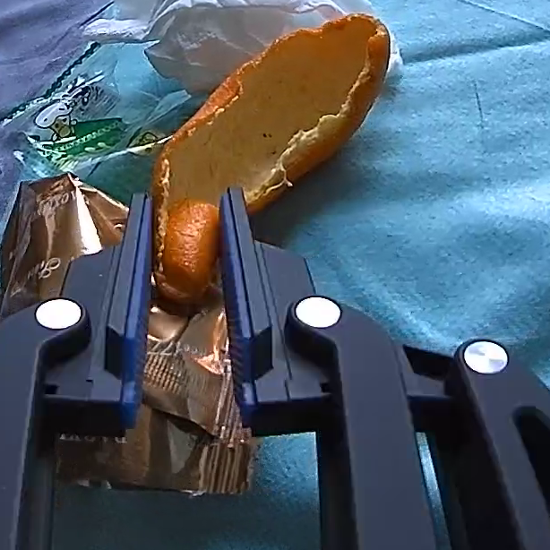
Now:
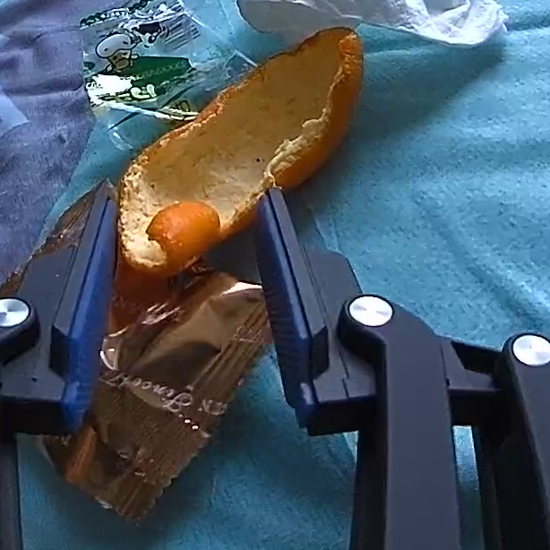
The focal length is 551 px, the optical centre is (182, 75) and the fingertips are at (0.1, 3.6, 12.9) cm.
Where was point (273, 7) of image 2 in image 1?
[173, 64]
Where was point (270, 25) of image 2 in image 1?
[176, 77]
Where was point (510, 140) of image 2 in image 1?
[401, 172]
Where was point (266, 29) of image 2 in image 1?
[174, 79]
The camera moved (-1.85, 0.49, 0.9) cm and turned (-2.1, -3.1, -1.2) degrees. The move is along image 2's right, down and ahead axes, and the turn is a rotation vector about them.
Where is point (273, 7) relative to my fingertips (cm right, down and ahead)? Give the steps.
Same point in image 1: (173, 64)
Lens distortion: small
Corrected for the turn = (173, 64) rotated by (2.1, 3.1, 1.2) degrees = (203, 44)
Disparity in x = 203 − 273 = -70 px
Pixels from centre = 203 − 182 = 21 px
Depth = (focal length × move right − pixels from centre × move ahead) / disparity = (551 × (-1.85) − 21 × 0.9) / (-70) = (-1019.35 − 18.9) / (-70) = -1038.25 / (-70) = 14.8 cm
Right of the camera = (x − centre x) × depth / focal length = (273 − 182) × 14.8 / 551 = 2.4 cm
Down from the camera = (y − centre y) × depth / focal length = (7 − 75) × 14.8 / 551 = -1.8 cm
Offset = (right, down, depth) − fingertips = (2.4, -1.8, 14.8) − (0.1, 3.6, 12.9) = (2.3, -5.4, 1.9) cm
Between the fingers? no
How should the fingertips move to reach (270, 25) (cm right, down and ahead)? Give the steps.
Same point in image 1: (176, 77)
Lens distortion: small
Corrected for the turn = (176, 77) rotated by (2.1, 3.1, 1.2) degrees = (206, 57)
Disparity in x = 206 − 270 = -64 px
Pixels from centre = 206 − 182 = 24 px
Depth = (focal length × move right − pixels from centre × move ahead) / disparity = (551 × (-1.85) − 24 × 0.9) / (-64) = (-1019.35 − 21.6) / (-64) = -1040.95 / (-64) = 16.3 cm
Right of the camera = (x − centre x) × depth / focal length = (270 − 182) × 16.3 / 551 = 2.6 cm
Down from the camera = (y − centre y) × depth / focal length = (25 − 75) × 16.3 / 551 = -1.5 cm
Offset = (right, down, depth) − fingertips = (2.6, -1.5, 16.3) − (0.1, 3.6, 12.9) = (2.5, -5.1, 3.4) cm
Between the fingers? no
